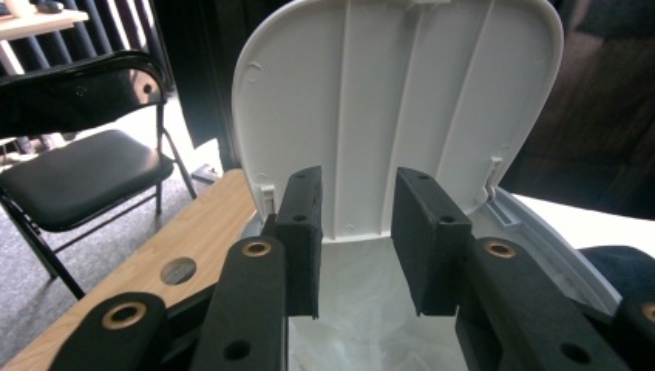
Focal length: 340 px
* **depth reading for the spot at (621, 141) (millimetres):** 1016
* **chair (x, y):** (78, 169)
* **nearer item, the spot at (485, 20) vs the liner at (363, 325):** spot at (485, 20)
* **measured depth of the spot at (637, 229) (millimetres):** 1135
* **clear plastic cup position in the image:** no clear plastic cup in this image
